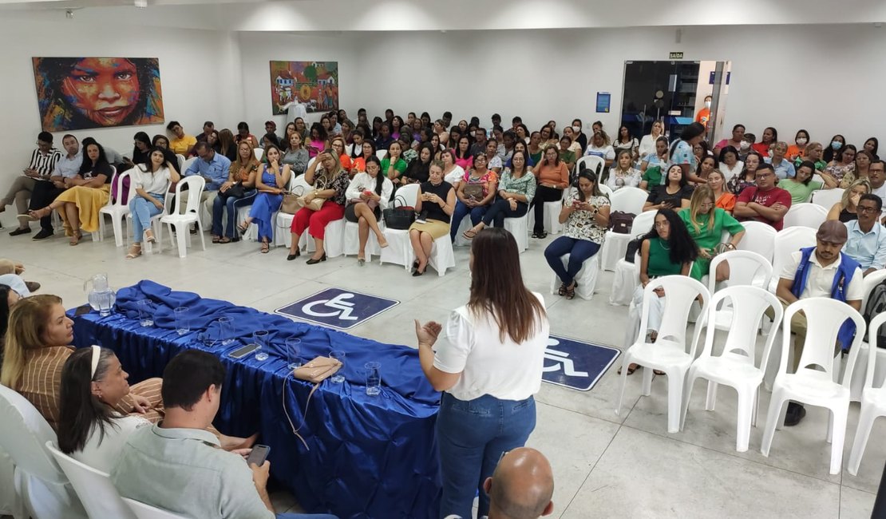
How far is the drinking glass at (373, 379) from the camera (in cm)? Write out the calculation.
Edge pixels: (372, 361), (373, 396)
Physical size ≈ 15.3 cm
Apparent size = √((373 − 372)² + (396 − 361)²) = 35 px
Focal length ≈ 630 px
Distance from the camera = focal length × physical size / apparent size = 630 × 15.3 / 35 = 275.4 cm
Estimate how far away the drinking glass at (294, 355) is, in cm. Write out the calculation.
Edge pixels: (292, 337), (293, 369)
Physical size ≈ 15.4 cm
Apparent size = √((293 − 292)² + (369 − 337)²) = 32 px
Distance from the camera = focal length × physical size / apparent size = 630 × 15.4 / 32 = 303.2 cm
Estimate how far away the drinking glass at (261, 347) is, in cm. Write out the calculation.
Edge pixels: (260, 330), (261, 361)
Physical size ≈ 15.9 cm
Apparent size = √((261 − 260)² + (361 − 330)²) = 31 px
Distance from the camera = focal length × physical size / apparent size = 630 × 15.9 / 31 = 323.1 cm
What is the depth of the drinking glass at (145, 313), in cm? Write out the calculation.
Edge pixels: (144, 299), (149, 327)
Physical size ≈ 16.0 cm
Apparent size = √((149 − 144)² + (327 − 299)²) = 28 px
Distance from the camera = focal length × physical size / apparent size = 630 × 16.0 / 28 = 360.0 cm
